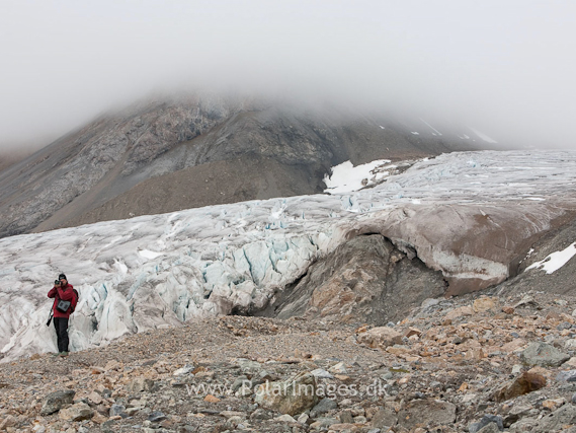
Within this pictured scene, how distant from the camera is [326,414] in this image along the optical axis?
5.14 meters

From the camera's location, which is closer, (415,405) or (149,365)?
(415,405)

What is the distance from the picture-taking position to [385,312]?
19.1 meters

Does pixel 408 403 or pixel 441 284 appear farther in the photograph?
pixel 441 284

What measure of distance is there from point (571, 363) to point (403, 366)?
6.40ft

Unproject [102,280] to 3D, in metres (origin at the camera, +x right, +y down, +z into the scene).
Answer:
(-8.98, 3.09, 23.46)

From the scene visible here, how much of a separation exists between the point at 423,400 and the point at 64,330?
919 centimetres

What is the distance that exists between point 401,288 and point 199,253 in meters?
10.3

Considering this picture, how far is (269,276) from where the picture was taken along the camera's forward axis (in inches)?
928

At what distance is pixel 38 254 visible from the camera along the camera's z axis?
2768 centimetres

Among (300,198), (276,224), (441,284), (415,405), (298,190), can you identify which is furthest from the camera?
(298,190)

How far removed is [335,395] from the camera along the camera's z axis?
5.54 meters

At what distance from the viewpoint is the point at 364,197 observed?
32479 millimetres

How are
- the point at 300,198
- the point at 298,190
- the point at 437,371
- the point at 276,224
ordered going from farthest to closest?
1. the point at 298,190
2. the point at 300,198
3. the point at 276,224
4. the point at 437,371

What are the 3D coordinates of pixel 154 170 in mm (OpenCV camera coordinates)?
(-21911, -7467, 79460)

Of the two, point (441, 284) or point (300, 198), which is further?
point (300, 198)

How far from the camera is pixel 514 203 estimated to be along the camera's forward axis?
77.8ft

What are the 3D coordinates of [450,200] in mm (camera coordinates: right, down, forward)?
(9086, -903, 27251)

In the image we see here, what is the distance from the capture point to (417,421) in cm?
463

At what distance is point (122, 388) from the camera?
6.24m

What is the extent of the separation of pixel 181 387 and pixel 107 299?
1655cm

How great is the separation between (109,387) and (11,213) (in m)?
78.3

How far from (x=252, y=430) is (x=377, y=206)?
2352 centimetres
